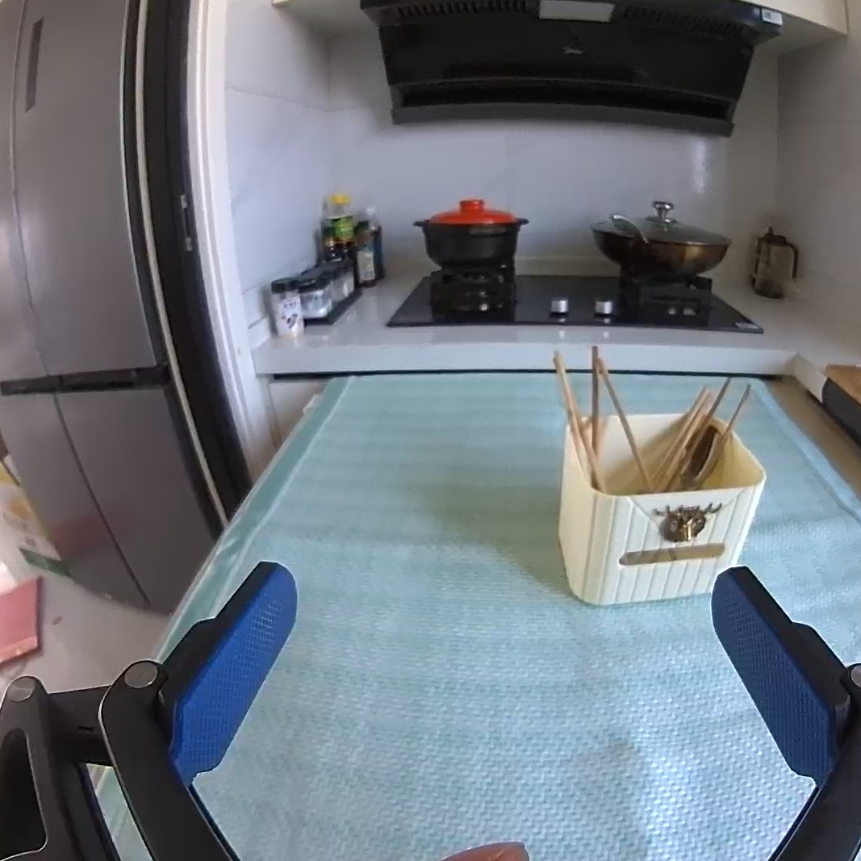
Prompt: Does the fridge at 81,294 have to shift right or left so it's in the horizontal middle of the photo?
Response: Right

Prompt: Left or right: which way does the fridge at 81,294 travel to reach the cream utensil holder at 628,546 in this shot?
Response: Right

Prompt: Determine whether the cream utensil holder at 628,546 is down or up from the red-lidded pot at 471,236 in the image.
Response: Down

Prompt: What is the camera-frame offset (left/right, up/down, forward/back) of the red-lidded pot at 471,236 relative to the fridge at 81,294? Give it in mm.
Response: Right: 789 millimeters / up: 119 millimeters / forward: 247 millimeters

